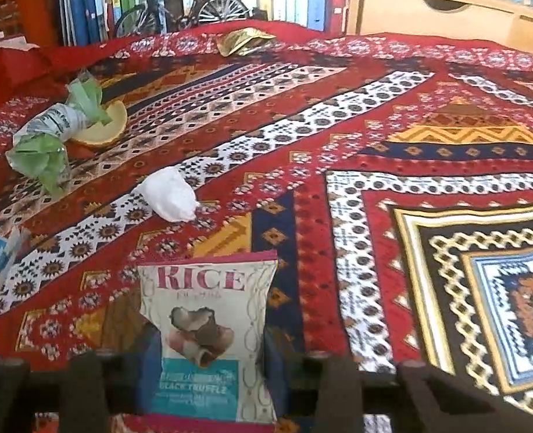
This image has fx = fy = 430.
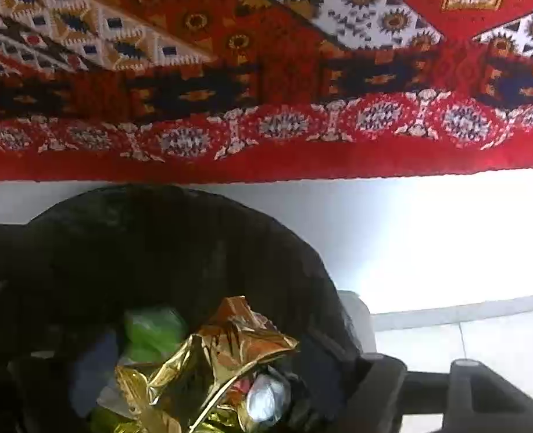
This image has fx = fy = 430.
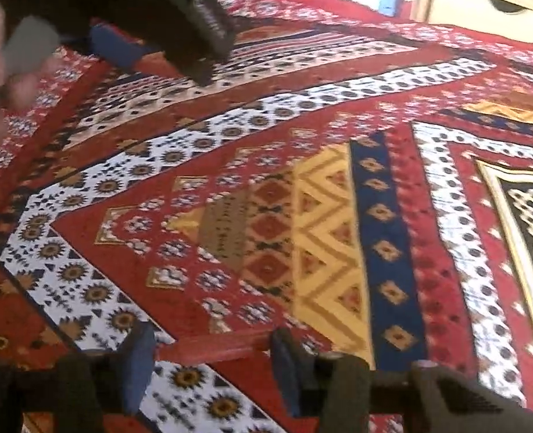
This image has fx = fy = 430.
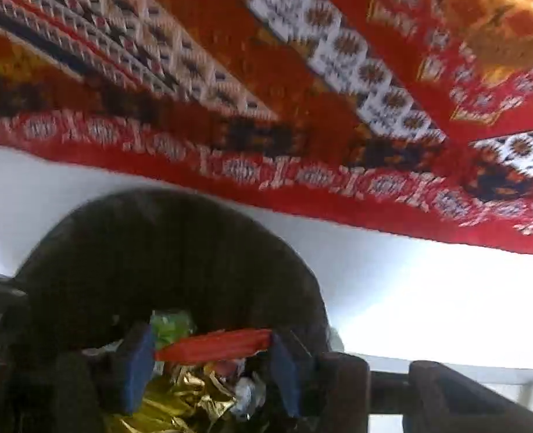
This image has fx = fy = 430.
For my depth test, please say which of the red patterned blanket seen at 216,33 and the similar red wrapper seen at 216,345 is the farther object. red patterned blanket
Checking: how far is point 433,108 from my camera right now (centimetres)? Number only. 24.6
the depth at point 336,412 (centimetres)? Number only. 7.1
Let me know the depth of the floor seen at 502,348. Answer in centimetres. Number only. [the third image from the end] 64.8
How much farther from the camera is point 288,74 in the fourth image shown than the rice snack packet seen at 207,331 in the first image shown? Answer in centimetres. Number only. 10.1
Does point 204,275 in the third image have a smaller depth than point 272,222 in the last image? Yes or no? yes
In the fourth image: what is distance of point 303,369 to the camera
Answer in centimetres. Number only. 9.3
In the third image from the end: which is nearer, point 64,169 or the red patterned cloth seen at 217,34 red patterned cloth seen at 217,34
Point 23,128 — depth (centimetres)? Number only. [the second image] 21.9
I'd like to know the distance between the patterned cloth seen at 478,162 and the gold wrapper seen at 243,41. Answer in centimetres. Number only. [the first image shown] 29.2
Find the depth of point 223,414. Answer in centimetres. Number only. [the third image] 16.8
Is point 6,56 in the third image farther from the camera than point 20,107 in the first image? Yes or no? no
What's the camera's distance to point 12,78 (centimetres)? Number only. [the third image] 13.4
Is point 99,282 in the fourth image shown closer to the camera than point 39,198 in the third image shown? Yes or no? no
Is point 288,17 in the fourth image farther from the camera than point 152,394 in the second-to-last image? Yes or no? yes
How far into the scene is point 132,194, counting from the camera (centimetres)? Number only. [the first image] 32.1
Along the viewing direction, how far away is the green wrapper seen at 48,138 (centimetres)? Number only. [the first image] 30.1
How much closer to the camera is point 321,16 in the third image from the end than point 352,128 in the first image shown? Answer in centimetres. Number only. 22.2
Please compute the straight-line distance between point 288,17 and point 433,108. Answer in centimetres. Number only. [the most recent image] 10.4
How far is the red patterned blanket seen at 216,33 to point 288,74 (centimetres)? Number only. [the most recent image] 4.7
